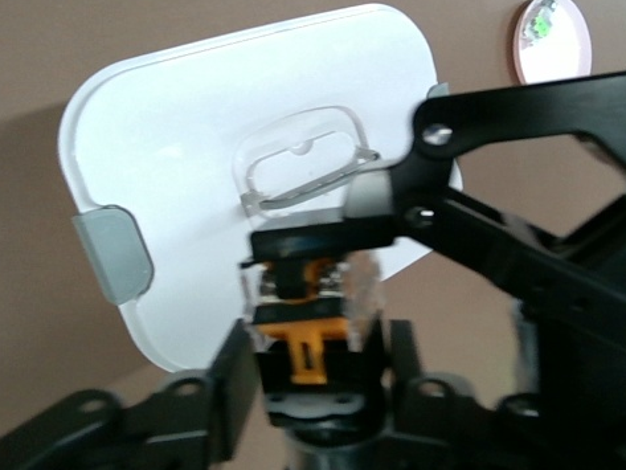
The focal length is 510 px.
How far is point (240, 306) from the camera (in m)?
0.386
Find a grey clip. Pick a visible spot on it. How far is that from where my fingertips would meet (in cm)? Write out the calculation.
Where the fingertips would meet: at (319, 365), depth ≈ 16.4 cm
Grey clip: at (107, 231), depth ≈ 33.2 cm
Forward = object depth - fingertip depth = 33.2 - 16.4 = 16.8 cm
Right of the fingertips ≈ -14.9 cm
Down from the fingertips ≈ -2.3 cm
Total distance = √(forward² + right² + down²) = √(16.8² + (-14.9)² + (-2.3)²) = 22.6 cm
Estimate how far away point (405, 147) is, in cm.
46.7
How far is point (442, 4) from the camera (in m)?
0.690
